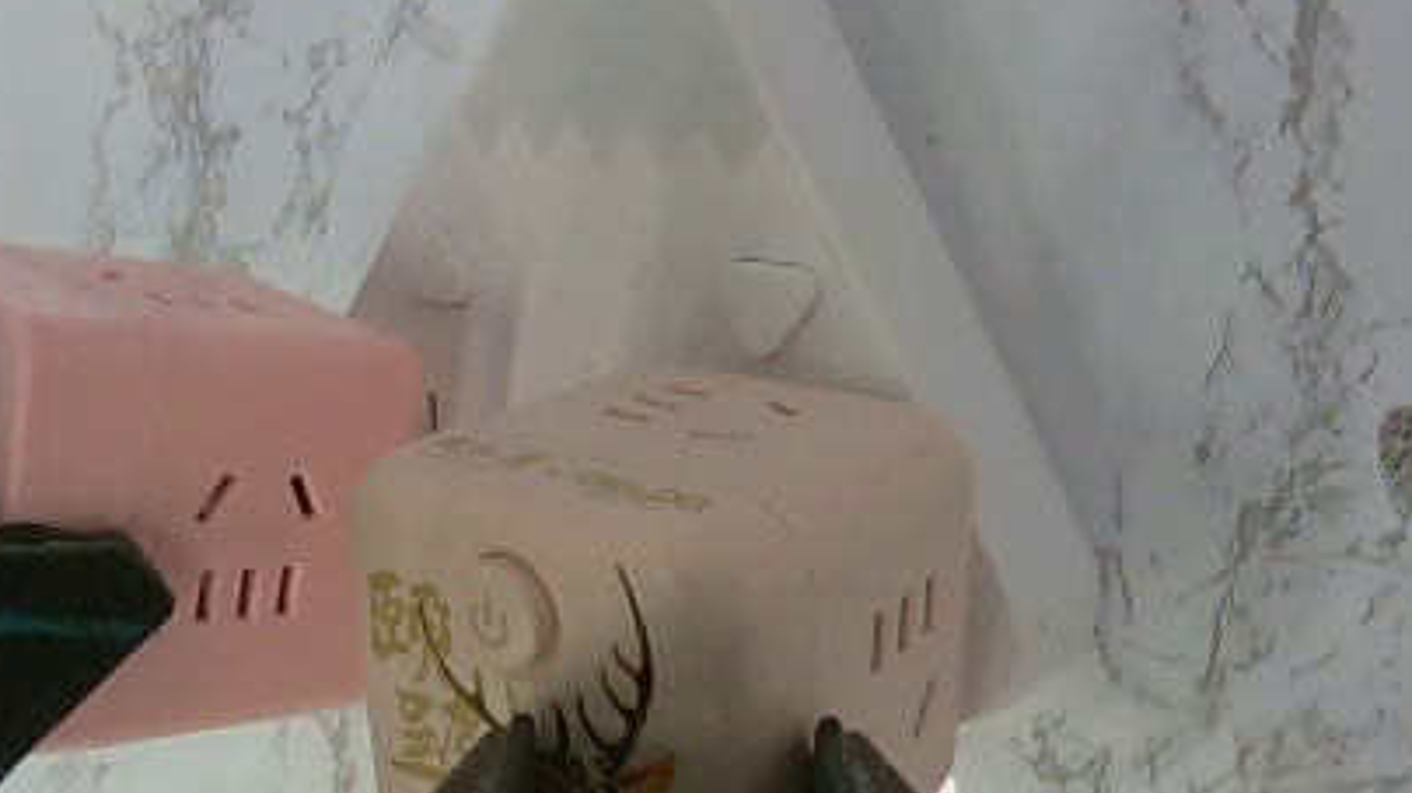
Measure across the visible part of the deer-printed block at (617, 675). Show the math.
Physical size ~ 7.4 cm
Endpoints: (368, 658), (957, 700)
Size in the image = sqrt((957 - 368)**2 + (700 - 658)**2) = 590 px
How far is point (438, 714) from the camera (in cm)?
15.7
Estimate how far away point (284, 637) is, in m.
0.198
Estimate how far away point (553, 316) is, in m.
0.214
